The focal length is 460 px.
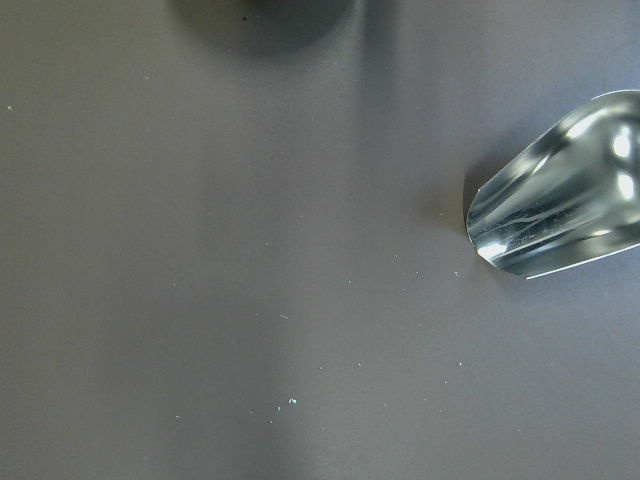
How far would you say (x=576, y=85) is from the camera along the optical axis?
1.098 feet

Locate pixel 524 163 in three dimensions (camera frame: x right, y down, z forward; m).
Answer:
(0.134, -0.050, 0.306)

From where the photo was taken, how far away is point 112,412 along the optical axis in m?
0.315

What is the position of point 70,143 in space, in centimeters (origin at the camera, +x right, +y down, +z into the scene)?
(-17.5, -6.6, 32.2)

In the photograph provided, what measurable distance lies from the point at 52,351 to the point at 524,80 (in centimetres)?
38.2

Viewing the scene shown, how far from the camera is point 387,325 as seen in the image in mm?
323

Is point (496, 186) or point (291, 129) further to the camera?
point (291, 129)

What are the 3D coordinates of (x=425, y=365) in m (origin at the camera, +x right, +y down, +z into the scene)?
(0.073, 0.089, 0.323)

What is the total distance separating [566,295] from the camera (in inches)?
12.92

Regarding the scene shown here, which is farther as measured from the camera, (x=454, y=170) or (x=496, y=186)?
(x=454, y=170)

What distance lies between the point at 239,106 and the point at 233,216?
0.078 m

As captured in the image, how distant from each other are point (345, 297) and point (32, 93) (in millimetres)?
262

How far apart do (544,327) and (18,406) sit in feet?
1.206

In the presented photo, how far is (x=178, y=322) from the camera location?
31.9 cm

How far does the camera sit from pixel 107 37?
327 millimetres

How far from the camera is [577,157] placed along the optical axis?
0.998ft

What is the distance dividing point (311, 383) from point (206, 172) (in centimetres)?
16.4

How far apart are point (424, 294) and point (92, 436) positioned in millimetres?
248

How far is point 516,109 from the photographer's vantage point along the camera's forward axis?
333 millimetres

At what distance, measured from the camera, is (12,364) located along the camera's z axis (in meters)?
0.314
